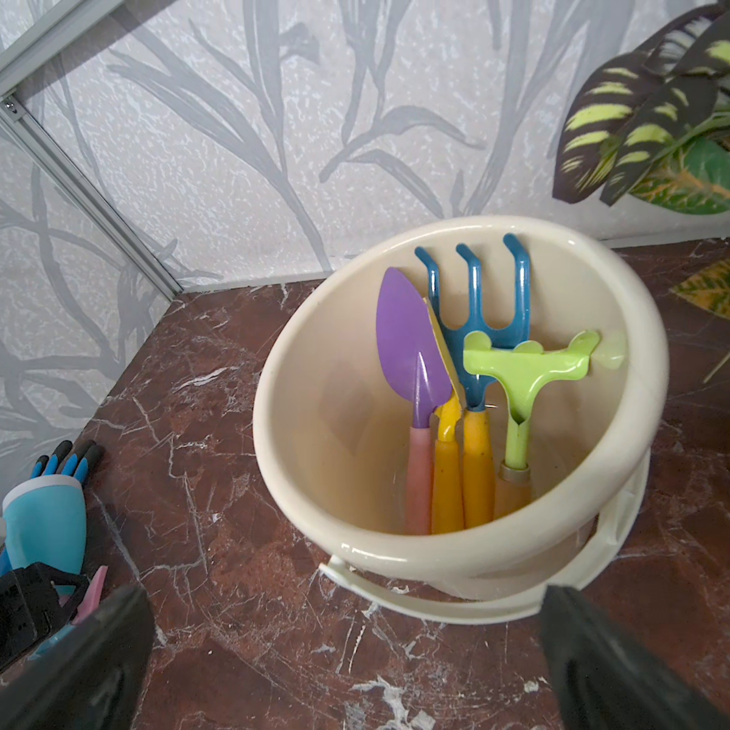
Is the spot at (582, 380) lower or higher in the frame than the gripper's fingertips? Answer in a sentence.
In the frame, the spot at (582, 380) appears higher than the gripper's fingertips.
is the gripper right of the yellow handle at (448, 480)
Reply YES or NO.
NO
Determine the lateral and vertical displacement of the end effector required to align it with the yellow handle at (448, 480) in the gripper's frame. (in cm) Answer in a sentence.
It's 7.5 centimeters to the right and 11.5 centimeters down in the gripper's frame.
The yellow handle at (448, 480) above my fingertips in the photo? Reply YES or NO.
YES.
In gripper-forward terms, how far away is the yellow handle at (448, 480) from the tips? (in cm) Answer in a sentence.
The forward offset of the yellow handle at (448, 480) from the gripper's fingertips along the approach axis is 17.3 centimeters.
